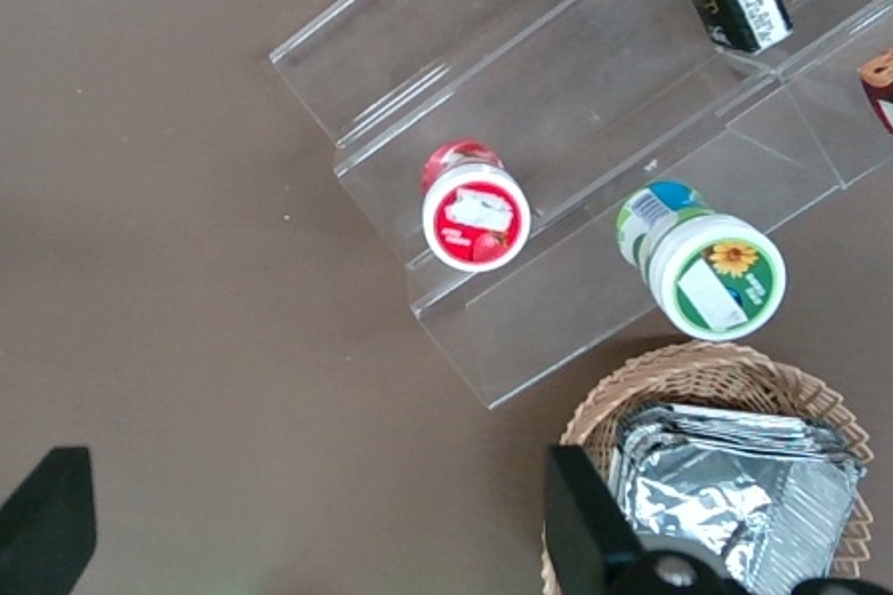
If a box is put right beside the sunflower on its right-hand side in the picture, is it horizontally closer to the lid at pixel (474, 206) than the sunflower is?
No.
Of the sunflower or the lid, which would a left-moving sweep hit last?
The lid.
